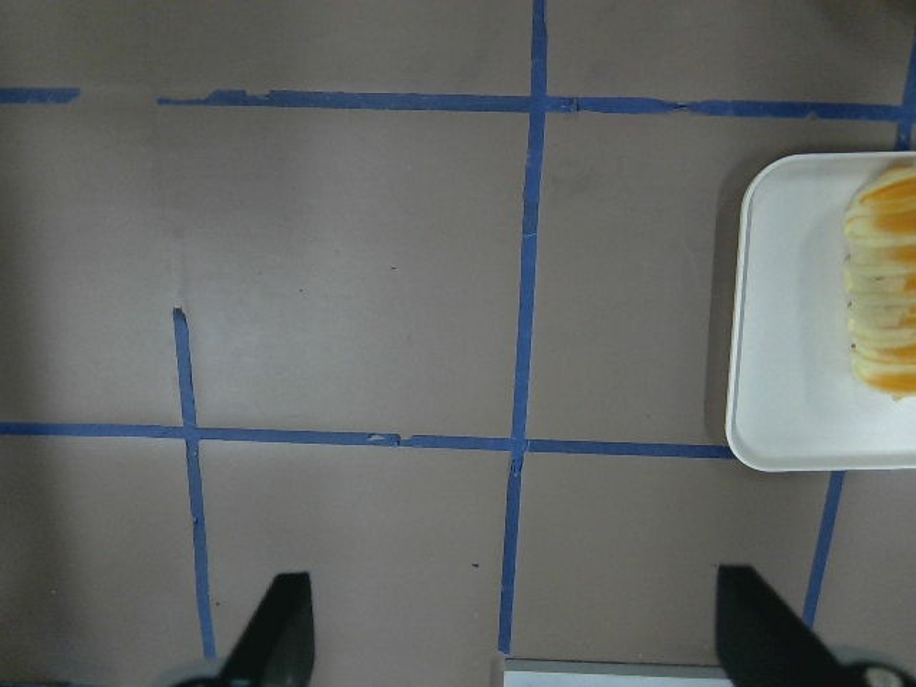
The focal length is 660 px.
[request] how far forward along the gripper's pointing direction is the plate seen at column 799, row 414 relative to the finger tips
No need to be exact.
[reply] About 32 centimeters.
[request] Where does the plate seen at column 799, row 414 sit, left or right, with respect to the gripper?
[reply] Right for the plate seen at column 799, row 414.
